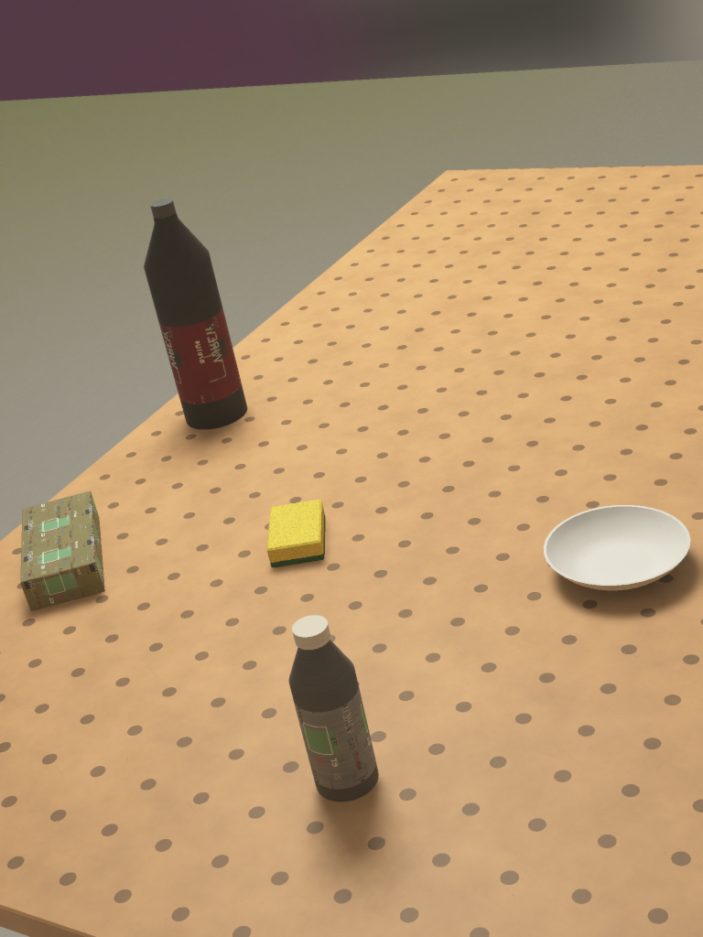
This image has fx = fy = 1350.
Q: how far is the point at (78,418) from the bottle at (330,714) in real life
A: About 253 cm, straight-line.
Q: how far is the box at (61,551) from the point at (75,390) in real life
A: About 221 cm, straight-line.
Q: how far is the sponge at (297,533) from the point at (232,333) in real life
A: About 239 cm, straight-line.
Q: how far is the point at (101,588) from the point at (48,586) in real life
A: About 6 cm, straight-line.
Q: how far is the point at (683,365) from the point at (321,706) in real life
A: About 85 cm, straight-line.
